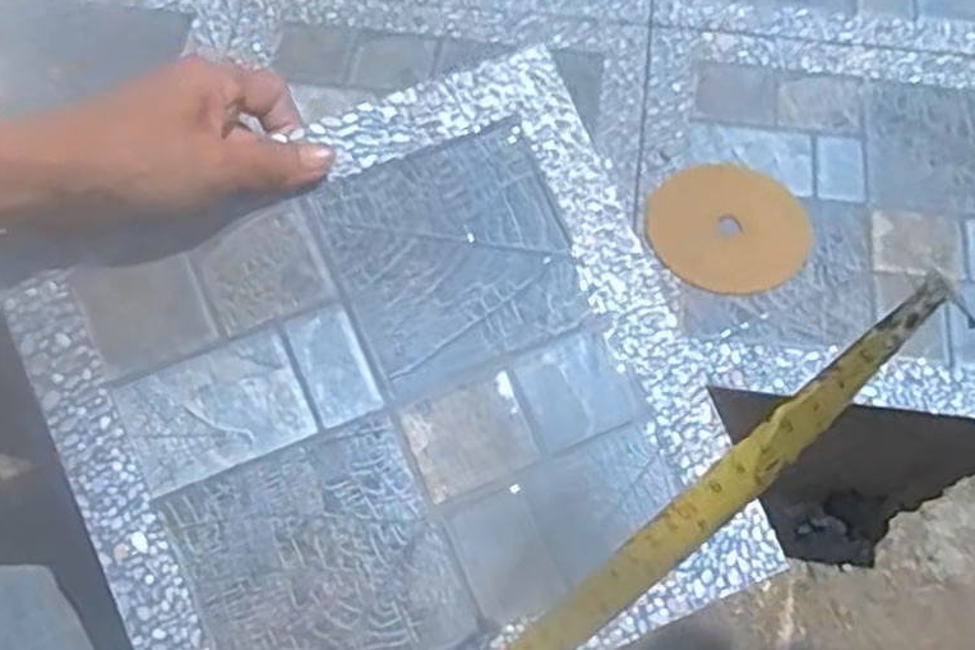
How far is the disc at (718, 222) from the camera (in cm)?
60.3
